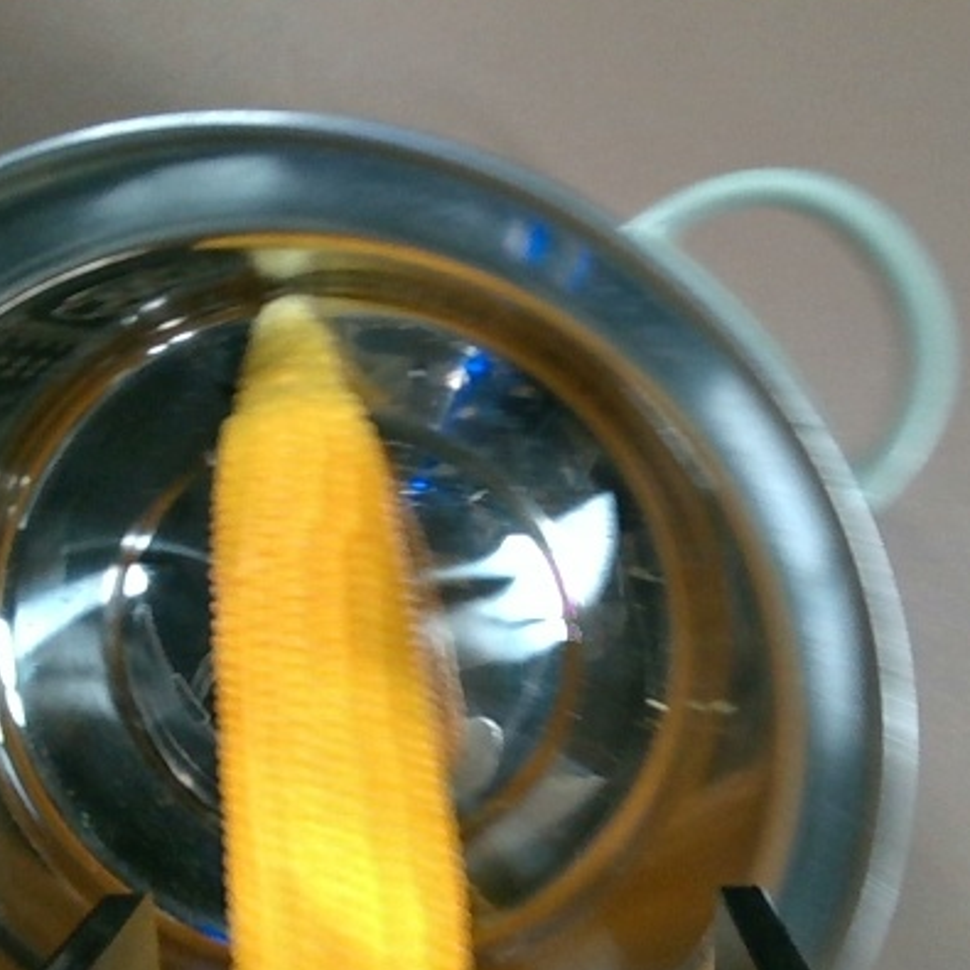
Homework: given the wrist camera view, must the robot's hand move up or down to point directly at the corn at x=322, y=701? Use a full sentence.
For the fingers to point right at the corn at x=322, y=701, the wrist-cam view says move up.
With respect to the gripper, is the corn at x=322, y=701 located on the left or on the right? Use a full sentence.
Compared with the jaws, the corn at x=322, y=701 is off to the left.
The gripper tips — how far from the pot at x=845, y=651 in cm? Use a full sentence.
The Euclidean distance from the gripper fingertips to the pot at x=845, y=651 is 9.0 cm.
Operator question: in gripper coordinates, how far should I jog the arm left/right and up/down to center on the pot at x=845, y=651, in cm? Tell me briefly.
The gripper should go 7.7 cm right and 3.9 cm up.
